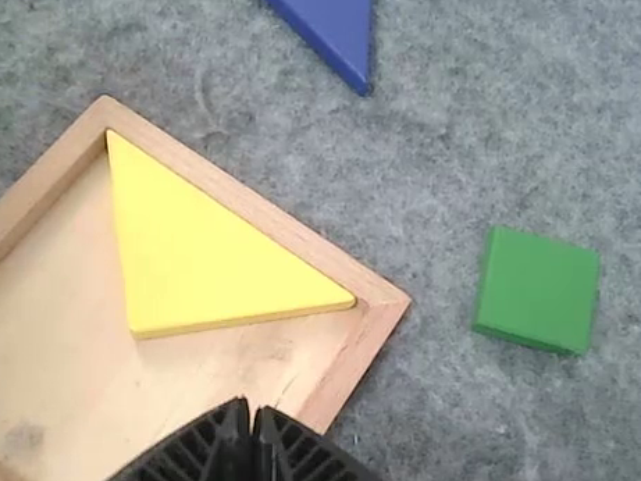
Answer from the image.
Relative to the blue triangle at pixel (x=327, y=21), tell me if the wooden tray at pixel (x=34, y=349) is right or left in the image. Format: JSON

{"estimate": "left"}

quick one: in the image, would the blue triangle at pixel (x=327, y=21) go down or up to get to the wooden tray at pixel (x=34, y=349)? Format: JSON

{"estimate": "down"}

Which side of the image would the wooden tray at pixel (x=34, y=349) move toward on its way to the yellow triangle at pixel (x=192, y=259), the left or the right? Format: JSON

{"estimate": "right"}

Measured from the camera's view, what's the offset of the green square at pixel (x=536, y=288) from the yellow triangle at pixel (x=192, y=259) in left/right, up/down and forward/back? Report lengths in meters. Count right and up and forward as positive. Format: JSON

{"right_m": 0.109, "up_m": -0.009, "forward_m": 0.008}

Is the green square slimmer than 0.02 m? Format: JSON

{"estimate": false}

